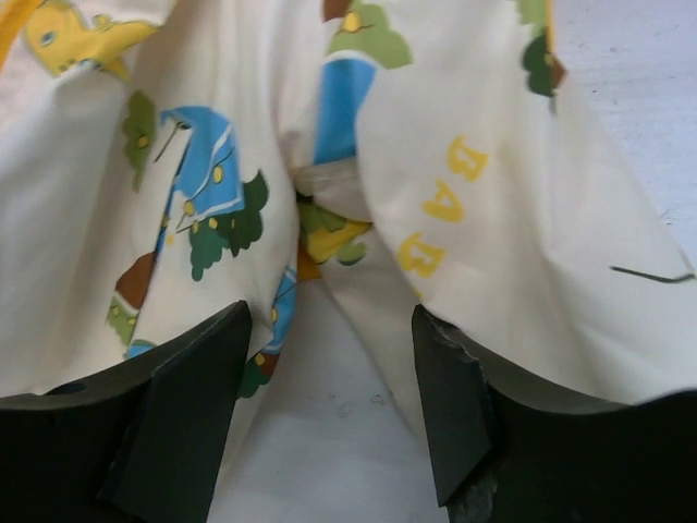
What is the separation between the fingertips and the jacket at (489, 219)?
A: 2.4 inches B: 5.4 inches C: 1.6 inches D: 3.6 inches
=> A
